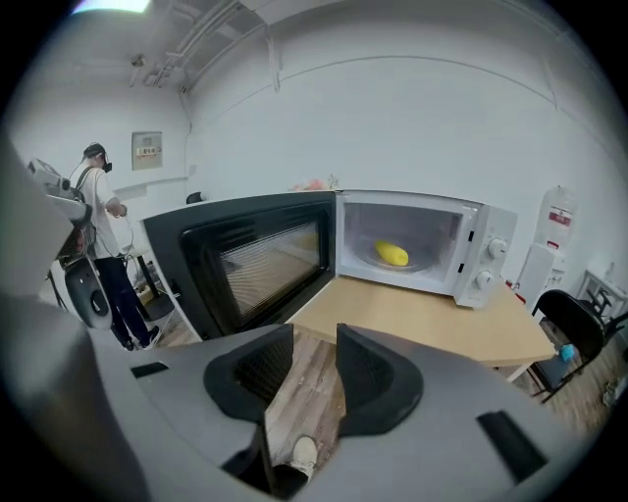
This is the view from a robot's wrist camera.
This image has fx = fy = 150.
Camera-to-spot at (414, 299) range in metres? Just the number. 0.329
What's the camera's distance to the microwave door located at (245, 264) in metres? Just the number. 0.194
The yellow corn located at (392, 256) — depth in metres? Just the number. 0.373
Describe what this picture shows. A gripper faces an open white microwave with a yellow item inside, on a wooden-topped table in a white-walled room, with a person standing at the left.
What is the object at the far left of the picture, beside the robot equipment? It is a person wearing a white top, dark trousers and a dark headset.
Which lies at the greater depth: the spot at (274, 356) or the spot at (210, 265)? spot at (210, 265)
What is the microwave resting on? A light wooden tabletop.
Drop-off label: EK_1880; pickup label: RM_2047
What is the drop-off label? The drop-off label is EK_1880.
